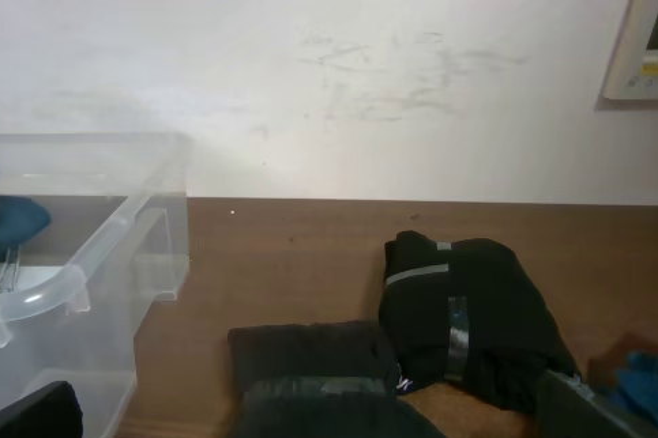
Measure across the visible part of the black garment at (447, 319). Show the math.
Actual size ≈ 12.3 cm
Edges: (380, 312), (557, 331)
Apparent size = √((557 - 380)² + (331 - 312)²) = 178 px
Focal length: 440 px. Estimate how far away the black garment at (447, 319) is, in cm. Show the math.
Distance = focal length × actual size / apparent size = 440 × 12.3 / 178 = 30.4 cm
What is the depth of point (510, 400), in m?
0.295
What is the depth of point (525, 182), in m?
0.591
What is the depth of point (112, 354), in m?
0.276
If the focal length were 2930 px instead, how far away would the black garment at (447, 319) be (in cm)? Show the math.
Distance = focal length × actual size / apparent size = 2930 × 12.3 / 178 = 202.5 cm
